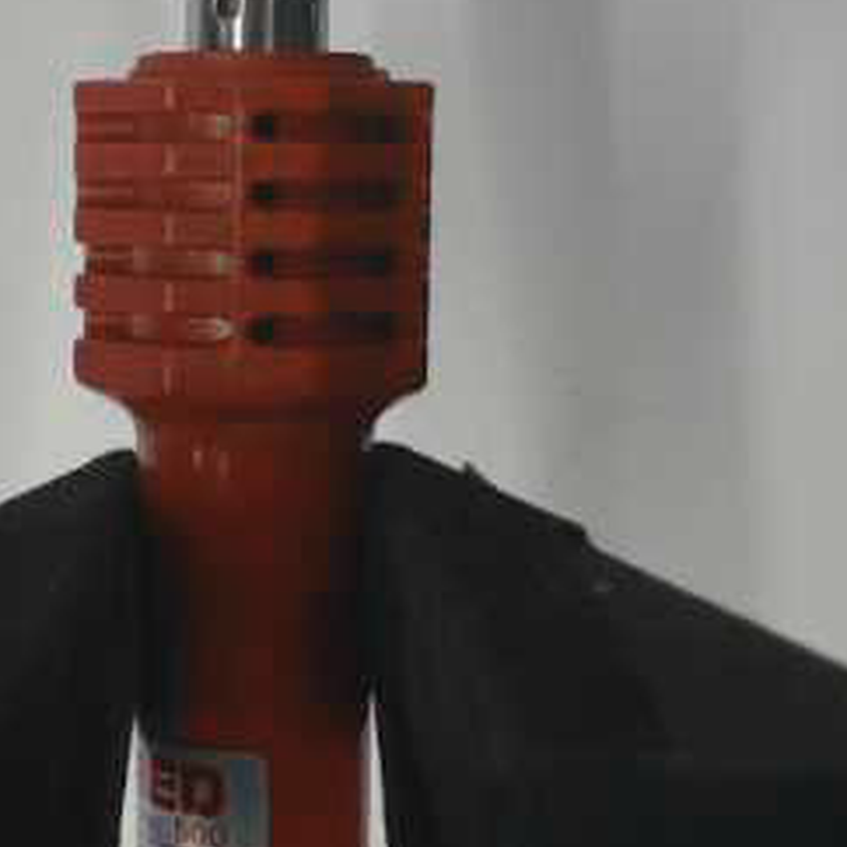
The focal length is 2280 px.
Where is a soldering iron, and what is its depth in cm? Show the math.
Position in the image: (250, 579)
Edge pixels: (75, 342), (425, 342)
Apparent size = 425 - 75 = 350 px
Actual size: about 2.4 cm
Distance = focal length * actual size / apparent size = 2280 * 2.4 / 350 = 15.6 cm
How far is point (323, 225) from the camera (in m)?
0.146
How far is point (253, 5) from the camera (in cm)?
15.3
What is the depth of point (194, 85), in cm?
14.7
